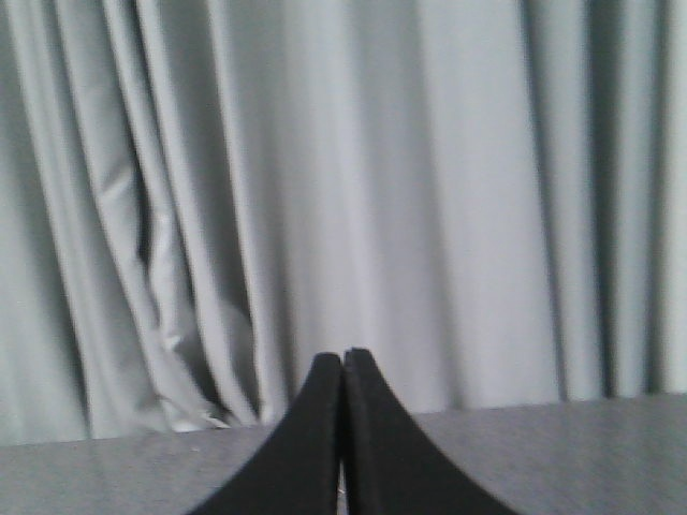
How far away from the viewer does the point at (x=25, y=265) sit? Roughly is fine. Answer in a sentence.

From the viewpoint of this photo, the point at (x=25, y=265) is 0.70 meters away.

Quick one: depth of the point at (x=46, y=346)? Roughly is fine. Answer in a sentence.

From the viewpoint of this photo, the point at (x=46, y=346) is 0.72 meters away.

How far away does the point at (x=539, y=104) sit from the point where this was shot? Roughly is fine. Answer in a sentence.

The scene depth at the point at (x=539, y=104) is 0.59 meters.

